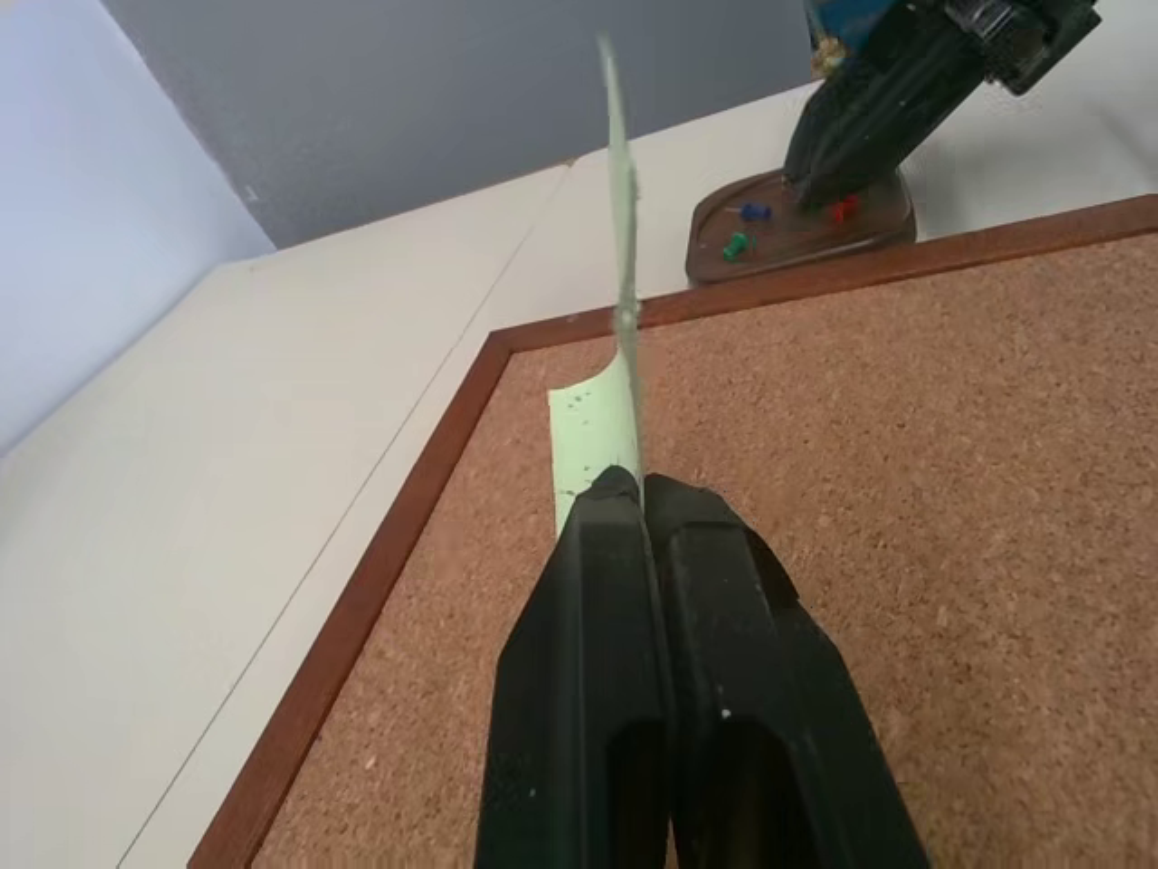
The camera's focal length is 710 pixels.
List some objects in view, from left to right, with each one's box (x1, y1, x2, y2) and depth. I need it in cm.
1. cork board: [257, 235, 1158, 865]; 16.6 cm
2. brown wooden tray: [686, 170, 916, 284]; 26.5 cm
3. blue push pin: [740, 203, 773, 223]; 30.5 cm

